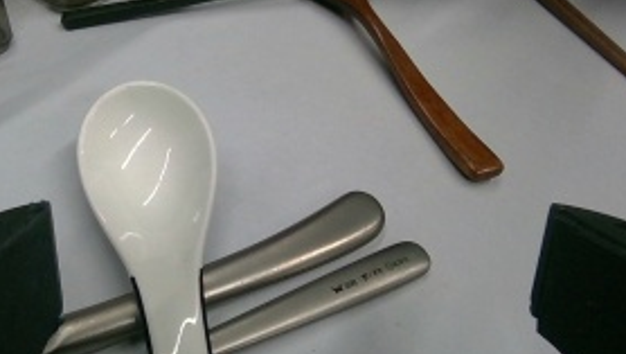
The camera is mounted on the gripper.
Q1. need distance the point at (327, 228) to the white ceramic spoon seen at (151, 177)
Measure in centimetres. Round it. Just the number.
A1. 6

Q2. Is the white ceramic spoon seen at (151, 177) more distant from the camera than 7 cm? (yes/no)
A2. yes

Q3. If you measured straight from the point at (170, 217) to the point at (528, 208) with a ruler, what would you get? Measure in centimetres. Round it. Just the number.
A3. 14

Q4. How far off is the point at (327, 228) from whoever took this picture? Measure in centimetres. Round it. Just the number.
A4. 16

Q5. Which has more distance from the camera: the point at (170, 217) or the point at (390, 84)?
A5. point at (390, 84)

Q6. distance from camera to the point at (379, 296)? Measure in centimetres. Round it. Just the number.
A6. 15

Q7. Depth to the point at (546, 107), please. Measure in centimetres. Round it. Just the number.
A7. 25

